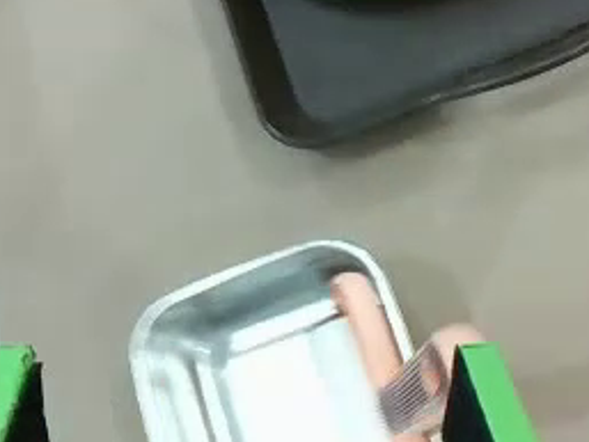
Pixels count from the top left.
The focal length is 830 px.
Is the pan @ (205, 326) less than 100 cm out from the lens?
Yes.
